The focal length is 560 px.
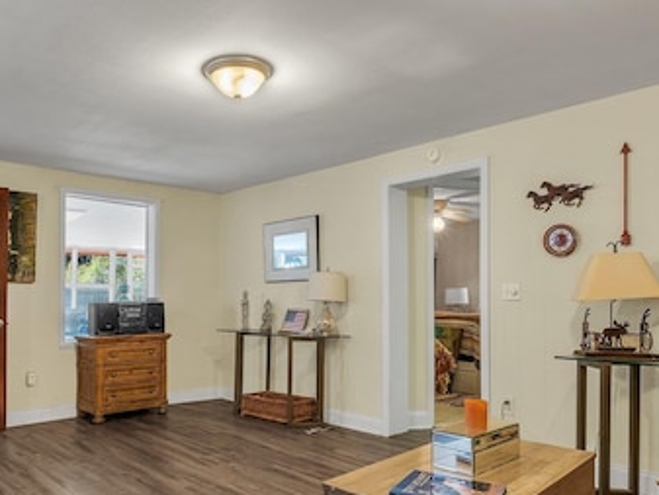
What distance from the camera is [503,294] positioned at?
3942 millimetres

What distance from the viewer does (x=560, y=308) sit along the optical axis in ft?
12.1

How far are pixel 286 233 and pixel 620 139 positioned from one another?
115 inches

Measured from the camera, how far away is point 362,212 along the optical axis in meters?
4.92

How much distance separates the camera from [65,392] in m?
4.90

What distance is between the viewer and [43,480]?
3.13 m

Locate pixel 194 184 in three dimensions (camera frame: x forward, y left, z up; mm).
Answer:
(5810, 1445, 647)

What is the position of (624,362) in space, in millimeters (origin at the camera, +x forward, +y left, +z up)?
(3028, -1494, -608)

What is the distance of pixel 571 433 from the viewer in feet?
11.8

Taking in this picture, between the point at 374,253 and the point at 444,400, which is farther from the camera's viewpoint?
the point at 444,400

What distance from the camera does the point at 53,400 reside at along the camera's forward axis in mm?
4810

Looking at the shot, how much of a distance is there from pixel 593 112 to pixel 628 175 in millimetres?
452

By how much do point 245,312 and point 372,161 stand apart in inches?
82.6

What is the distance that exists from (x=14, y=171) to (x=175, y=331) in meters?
2.23

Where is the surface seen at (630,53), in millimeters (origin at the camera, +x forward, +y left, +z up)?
(2997, -1436, 923)

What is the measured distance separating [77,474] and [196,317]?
2.83m

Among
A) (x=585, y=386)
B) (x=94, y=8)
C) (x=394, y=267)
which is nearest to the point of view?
(x=94, y=8)

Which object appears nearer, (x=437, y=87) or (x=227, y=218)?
(x=437, y=87)

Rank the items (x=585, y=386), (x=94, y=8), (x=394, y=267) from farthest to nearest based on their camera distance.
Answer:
(x=394, y=267) > (x=585, y=386) > (x=94, y=8)

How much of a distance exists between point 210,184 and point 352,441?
301 centimetres

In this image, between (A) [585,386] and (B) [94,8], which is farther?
(A) [585,386]

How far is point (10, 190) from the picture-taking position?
186 inches

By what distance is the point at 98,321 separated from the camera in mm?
4879
